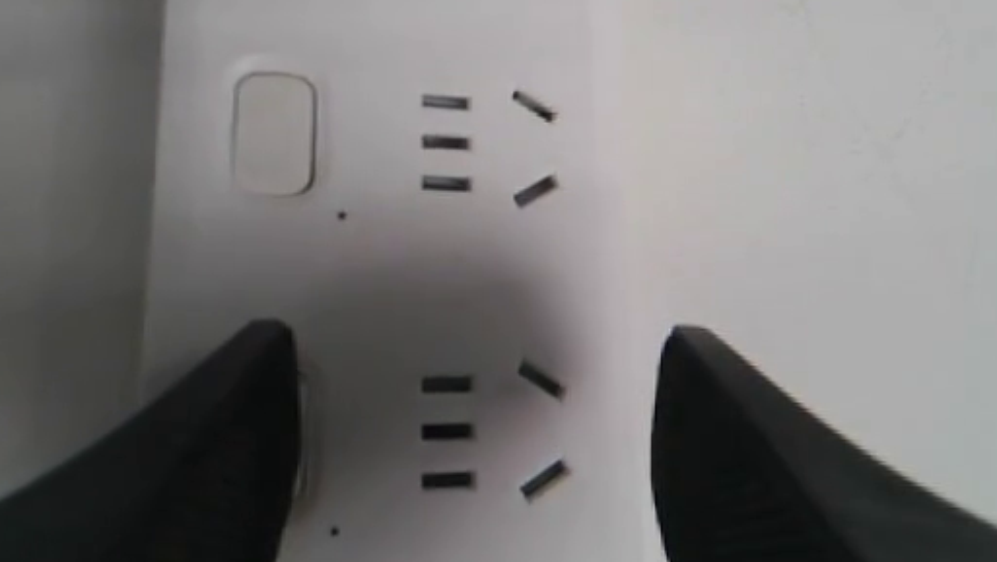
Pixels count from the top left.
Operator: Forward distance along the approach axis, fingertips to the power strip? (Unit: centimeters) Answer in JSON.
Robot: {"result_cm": 3.1}
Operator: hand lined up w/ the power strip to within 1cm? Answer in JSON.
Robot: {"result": false}
